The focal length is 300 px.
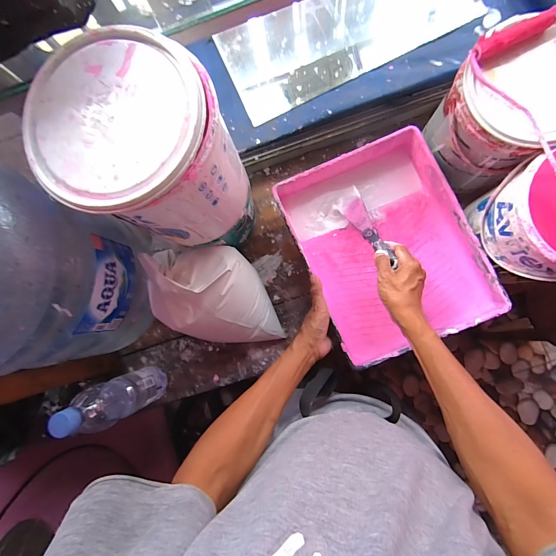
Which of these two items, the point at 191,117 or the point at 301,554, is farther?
the point at 191,117

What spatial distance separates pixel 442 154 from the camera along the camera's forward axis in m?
0.523

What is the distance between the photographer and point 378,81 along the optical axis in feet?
1.890

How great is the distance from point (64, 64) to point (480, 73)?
1.611ft

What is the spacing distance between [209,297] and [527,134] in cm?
49.8

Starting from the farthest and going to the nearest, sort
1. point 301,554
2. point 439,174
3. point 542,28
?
point 439,174 → point 542,28 → point 301,554

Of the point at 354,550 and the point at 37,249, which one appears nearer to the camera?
the point at 354,550

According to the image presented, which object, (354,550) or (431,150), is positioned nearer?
(354,550)

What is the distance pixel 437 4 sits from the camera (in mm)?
862

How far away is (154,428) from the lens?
4.099 ft

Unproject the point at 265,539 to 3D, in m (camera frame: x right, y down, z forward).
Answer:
(-0.008, 0.176, 0.205)

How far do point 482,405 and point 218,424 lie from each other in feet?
0.969

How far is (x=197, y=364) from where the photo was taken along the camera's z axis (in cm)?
62.1

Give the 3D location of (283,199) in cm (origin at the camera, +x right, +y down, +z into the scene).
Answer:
(1.1, -14.8, 57.4)

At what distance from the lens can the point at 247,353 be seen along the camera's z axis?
60.9 cm

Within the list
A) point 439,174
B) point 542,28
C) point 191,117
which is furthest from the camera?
point 439,174

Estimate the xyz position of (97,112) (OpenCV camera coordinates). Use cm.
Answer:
(-17.0, -15.7, 28.7)

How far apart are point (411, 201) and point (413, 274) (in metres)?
0.208

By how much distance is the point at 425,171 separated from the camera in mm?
558

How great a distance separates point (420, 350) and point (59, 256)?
44.9cm

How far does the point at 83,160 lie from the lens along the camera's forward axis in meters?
0.286

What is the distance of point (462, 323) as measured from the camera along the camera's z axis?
1.623ft

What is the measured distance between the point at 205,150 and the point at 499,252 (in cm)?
46.5
